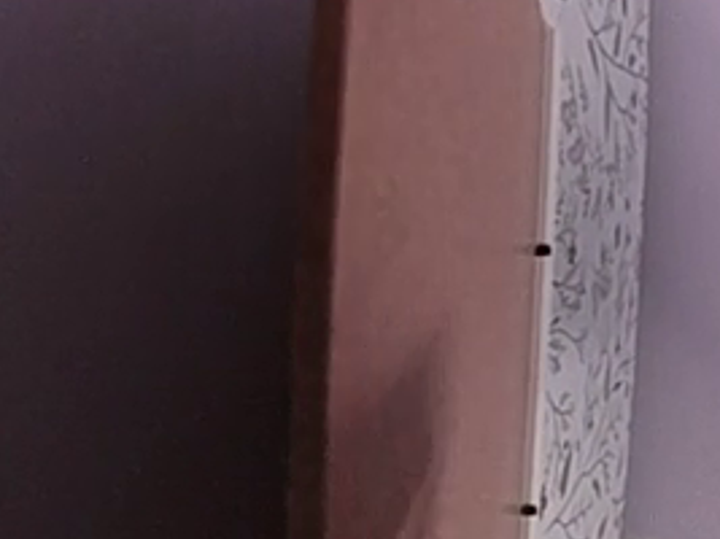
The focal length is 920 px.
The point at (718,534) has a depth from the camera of 69.0 cm.
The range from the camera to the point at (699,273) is 69.1 cm.
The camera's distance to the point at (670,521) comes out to 70.4 cm.
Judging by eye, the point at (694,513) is 69.7 cm from the camera.
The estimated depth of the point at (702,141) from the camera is 68.9 cm.
